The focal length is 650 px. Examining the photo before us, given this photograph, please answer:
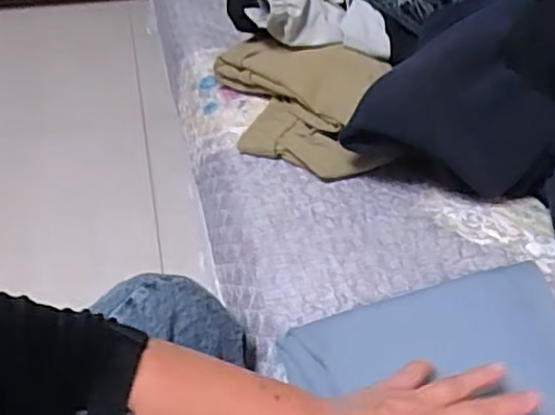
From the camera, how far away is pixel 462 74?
0.676 metres

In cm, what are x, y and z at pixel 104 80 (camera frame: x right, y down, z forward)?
(-42.1, -31.2, 163.6)

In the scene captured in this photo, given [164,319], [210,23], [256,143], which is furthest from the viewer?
[210,23]

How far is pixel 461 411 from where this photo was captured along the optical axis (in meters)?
0.433

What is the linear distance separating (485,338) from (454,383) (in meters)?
0.076

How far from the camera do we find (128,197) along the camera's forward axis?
143.1 centimetres

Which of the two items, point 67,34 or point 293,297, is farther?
point 67,34

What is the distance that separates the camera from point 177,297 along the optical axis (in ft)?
1.710

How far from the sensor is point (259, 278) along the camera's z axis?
625 mm

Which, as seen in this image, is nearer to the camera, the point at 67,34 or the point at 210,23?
the point at 210,23

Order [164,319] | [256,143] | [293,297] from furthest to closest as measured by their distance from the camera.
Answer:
1. [256,143]
2. [293,297]
3. [164,319]

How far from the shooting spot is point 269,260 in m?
0.632

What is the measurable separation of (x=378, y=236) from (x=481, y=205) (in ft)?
0.408

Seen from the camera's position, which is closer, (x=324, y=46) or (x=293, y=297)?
(x=293, y=297)

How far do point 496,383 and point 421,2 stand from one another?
53.8 cm

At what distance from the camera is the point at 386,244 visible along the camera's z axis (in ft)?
2.063

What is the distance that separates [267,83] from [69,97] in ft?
3.015

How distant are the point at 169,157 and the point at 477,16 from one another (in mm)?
921

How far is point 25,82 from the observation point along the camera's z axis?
1567 millimetres

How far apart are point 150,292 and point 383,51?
0.431m

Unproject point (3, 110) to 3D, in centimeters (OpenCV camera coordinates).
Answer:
(-60.0, -21.4, 148.7)

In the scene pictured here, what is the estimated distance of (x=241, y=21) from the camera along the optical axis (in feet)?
2.720

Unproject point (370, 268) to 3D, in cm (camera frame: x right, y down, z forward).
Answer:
(8.8, 5.8, 60.7)
